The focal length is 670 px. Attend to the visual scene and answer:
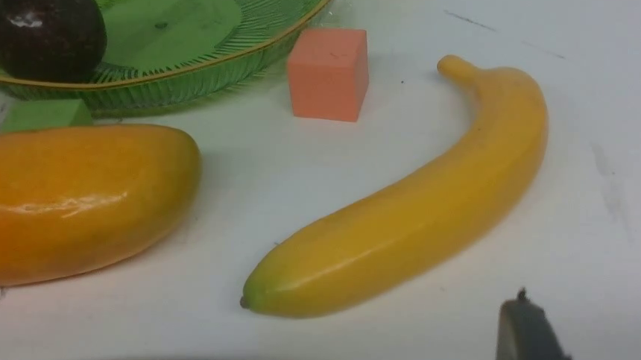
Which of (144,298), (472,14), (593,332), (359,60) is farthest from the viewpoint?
(472,14)

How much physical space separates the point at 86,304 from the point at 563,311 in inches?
7.51

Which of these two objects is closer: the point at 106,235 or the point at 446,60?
the point at 106,235

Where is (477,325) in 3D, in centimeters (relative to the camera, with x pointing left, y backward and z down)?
(-6.0, -25.6, 5.5)

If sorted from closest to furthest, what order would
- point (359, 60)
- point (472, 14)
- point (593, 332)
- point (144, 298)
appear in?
1. point (593, 332)
2. point (144, 298)
3. point (359, 60)
4. point (472, 14)

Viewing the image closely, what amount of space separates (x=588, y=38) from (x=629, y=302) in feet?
0.63

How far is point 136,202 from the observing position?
269mm

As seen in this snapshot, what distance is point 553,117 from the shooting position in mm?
344

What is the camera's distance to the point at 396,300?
0.878ft

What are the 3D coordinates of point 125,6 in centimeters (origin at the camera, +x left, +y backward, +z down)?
(13.4, -47.1, -12.0)

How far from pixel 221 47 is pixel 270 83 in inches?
2.10

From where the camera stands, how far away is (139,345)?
0.865 feet

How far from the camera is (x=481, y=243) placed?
0.938 feet

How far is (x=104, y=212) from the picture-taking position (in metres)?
0.27

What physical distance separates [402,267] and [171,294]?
97mm

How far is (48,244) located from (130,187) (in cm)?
3.7

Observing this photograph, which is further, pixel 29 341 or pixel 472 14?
pixel 472 14

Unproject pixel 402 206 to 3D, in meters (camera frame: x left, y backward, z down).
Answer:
(-0.032, -0.264, 0.010)

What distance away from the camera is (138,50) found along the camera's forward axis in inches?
16.80

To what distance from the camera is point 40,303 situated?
28.3 centimetres

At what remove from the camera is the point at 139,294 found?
0.927 feet

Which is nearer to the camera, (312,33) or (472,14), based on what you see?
(312,33)

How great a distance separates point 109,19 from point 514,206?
0.30 meters
